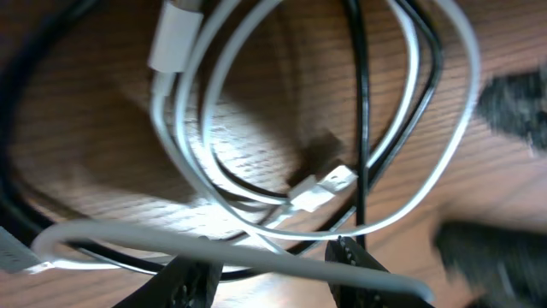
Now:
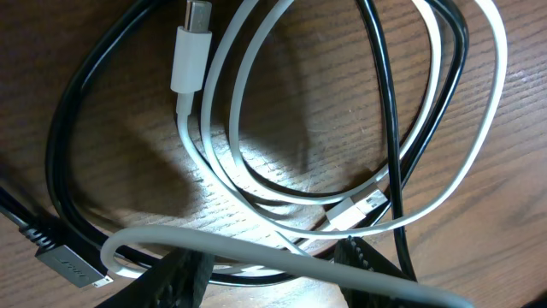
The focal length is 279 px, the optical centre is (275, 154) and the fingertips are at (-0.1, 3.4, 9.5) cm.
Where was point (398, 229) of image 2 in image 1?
[360, 237]
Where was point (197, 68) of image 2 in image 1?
[181, 47]
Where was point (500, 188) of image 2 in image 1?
[448, 206]
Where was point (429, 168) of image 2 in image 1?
[390, 181]
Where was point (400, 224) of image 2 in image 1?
[359, 231]
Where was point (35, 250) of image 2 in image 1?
out of view
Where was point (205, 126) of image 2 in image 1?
[179, 112]
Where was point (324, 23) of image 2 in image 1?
[312, 24]
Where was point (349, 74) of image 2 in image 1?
[330, 80]
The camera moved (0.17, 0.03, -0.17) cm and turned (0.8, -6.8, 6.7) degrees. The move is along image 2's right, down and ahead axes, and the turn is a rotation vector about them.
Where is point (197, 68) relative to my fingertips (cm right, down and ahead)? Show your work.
Match in image 1: (181, 47)
Lens distortion: small
Corrected for the turn = (181, 47) rotated by (-0.8, 6.8, -6.7) degrees = (206, 64)
Parallax in x = 206 − 197 = 9 px, too small to triangulate
Depth ≈ 7.8 cm
Right of the camera = (x − centre x) × depth / focal length = (197 − 275) × 7.8 / 279 = -2.2 cm
Down from the camera = (y − centre y) × depth / focal length = (68 − 154) × 7.8 / 279 = -2.4 cm
Offset = (right, down, depth) − fingertips = (-2.2, -2.4, 7.8) − (-0.1, 3.4, 9.5) = (-2.1, -5.8, -1.7) cm
If I closed now, would that point be between the fingertips? no
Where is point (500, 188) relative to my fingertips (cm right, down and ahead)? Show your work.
Match in image 1: (448, 206)
Lens distortion: small
Corrected for the turn = (448, 206) rotated by (-0.8, 6.8, -6.7) degrees = (504, 190)
Parallax in x = 504 − 500 = 4 px, too small to triangulate
Depth ≈ 15.8 cm
Right of the camera ≈ 12.9 cm
Down from the camera ≈ 2.0 cm
Offset = (right, down, depth) − fingertips = (12.9, 2.0, 15.8) − (-0.1, 3.4, 9.5) = (13.0, -1.4, 6.3) cm
If I closed now, would that point be between the fingertips? no
